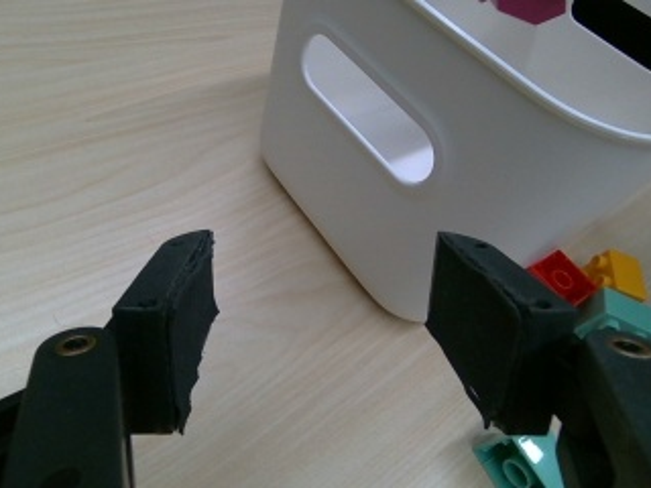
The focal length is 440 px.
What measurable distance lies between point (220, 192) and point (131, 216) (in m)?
0.056

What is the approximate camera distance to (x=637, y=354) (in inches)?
2.70

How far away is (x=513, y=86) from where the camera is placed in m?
0.137

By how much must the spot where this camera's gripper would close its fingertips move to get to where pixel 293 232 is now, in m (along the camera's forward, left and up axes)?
(0.154, 0.019, 0.014)

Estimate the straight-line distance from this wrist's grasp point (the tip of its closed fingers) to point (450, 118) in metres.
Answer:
0.080

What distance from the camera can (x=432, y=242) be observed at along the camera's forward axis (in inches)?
7.59

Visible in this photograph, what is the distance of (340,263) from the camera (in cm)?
26.4

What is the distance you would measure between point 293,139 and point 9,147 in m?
0.170

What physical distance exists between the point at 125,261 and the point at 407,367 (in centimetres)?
16.0

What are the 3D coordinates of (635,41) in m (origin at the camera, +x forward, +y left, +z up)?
(0.325, -0.214, 0.141)

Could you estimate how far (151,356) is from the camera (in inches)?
2.50

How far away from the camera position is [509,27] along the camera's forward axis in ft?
1.198

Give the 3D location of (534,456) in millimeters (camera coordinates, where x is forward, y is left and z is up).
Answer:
(197, -89, -91)

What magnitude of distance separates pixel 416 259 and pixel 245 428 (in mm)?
108

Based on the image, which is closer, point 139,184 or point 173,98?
point 139,184

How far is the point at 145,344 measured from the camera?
0.063 m

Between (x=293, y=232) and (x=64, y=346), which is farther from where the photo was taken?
(x=293, y=232)

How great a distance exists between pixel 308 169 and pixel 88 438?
20.8 cm

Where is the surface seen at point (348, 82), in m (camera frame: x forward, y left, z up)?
(0.315, -0.016, 0.114)

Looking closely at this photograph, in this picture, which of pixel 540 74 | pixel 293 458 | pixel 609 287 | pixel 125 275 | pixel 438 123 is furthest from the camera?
pixel 540 74

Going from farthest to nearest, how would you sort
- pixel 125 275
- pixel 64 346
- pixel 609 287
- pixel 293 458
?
1. pixel 609 287
2. pixel 125 275
3. pixel 293 458
4. pixel 64 346

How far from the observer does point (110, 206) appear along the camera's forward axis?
0.793ft

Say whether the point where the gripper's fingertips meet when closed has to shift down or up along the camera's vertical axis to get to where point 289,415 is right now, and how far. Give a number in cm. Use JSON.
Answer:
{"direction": "down", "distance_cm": 7.3}

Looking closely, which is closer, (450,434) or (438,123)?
(438,123)

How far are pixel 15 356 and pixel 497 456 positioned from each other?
0.742ft

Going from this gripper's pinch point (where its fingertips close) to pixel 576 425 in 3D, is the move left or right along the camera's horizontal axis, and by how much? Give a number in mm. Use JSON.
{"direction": "right", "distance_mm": 39}

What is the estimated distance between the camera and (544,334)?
7.4 centimetres
